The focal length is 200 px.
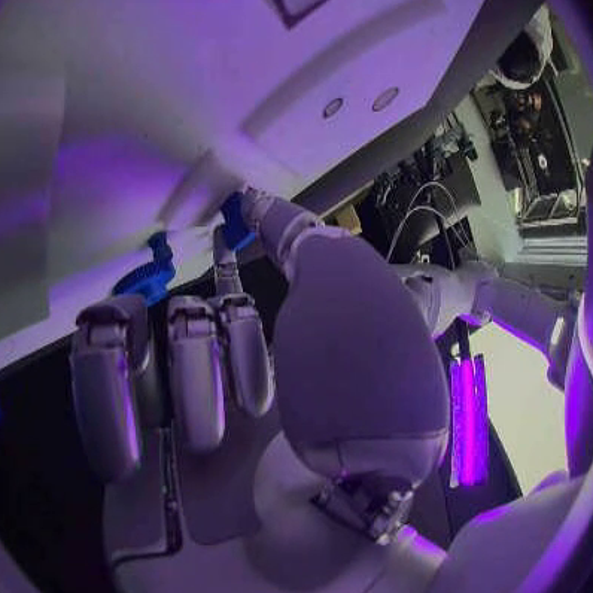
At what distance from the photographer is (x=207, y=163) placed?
8.1 centimetres

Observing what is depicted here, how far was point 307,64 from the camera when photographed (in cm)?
5.9

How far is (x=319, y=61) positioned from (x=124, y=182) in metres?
0.09

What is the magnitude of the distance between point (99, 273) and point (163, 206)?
64 millimetres

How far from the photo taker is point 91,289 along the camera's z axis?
0.320 feet

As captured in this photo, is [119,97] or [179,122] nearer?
[119,97]

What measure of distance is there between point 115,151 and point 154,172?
22mm

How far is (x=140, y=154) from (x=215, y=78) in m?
0.04

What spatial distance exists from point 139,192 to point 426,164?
72.8 cm

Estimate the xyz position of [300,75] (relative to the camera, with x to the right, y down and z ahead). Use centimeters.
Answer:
(0.4, -7.2, 6.3)

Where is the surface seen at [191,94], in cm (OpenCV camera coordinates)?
(-3.2, -5.2, 4.5)

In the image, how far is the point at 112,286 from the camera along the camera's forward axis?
121 millimetres

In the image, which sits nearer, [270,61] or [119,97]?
[119,97]

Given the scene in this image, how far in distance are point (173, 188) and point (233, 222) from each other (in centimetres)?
4.1

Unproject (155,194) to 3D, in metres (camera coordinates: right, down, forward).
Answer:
(-0.067, -0.039, 0.076)

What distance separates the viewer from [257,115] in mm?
73

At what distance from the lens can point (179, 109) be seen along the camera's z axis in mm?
47

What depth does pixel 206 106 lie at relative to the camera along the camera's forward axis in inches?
2.11

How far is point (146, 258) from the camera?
0.13m

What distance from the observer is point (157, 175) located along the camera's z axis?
0.07 m
